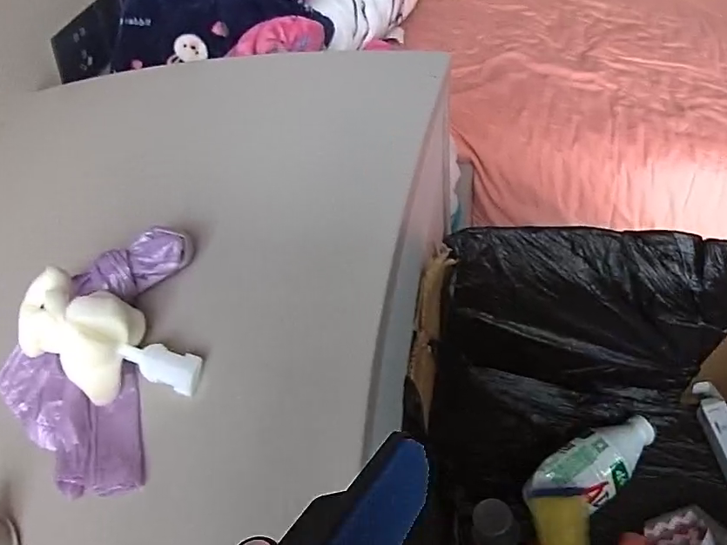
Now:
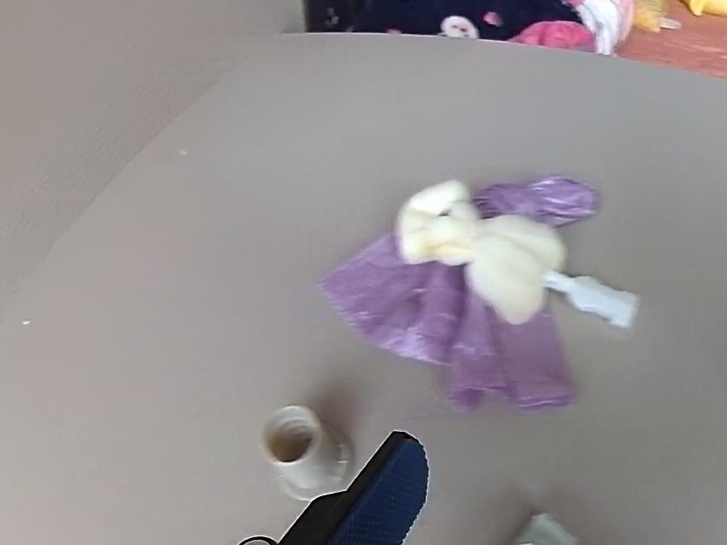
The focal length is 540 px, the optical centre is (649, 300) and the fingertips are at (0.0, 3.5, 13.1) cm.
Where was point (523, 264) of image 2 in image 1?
[93, 346]
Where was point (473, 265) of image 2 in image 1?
[61, 355]
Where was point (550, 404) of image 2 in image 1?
[117, 490]
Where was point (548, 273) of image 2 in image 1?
[121, 348]
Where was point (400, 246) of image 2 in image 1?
[21, 343]
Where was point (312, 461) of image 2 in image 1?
out of view
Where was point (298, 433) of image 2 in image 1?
out of view
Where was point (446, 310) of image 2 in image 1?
[59, 397]
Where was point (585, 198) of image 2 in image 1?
[172, 249]
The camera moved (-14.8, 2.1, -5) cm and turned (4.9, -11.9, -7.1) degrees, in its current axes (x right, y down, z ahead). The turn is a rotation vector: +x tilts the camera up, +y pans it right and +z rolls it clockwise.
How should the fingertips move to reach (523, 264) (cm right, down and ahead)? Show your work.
In image 1: (93, 346)
Lens distortion: too large to triangulate
Depth ≈ 22.1 cm
Right of the camera = (x − centre x) × depth ÷ focal length = (523 − 649) × 22.1 ÷ 540 = -5.2 cm
Down from the camera = (y − centre y) × depth ÷ focal length = (264 − 300) × 22.1 ÷ 540 = -1.5 cm
Offset = (right, down, depth) − fingertips = (-5.2, -1.5, 22.1) − (0.0, 3.5, 13.1) = (-5.2, -5.0, 9.0) cm
If I closed now, would that point be between the fingertips? no
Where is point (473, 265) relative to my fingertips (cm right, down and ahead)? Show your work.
In image 1: (61, 355)
Lens distortion: too large to triangulate
Depth ≈ 21.7 cm
Right of the camera ≈ -7.4 cm
Down from the camera ≈ -1.4 cm
Offset = (right, down, depth) − fingertips = (-7.4, -1.4, 21.7) − (0.0, 3.5, 13.1) = (-7.4, -4.9, 8.6) cm
If I closed now, would that point be between the fingertips? no
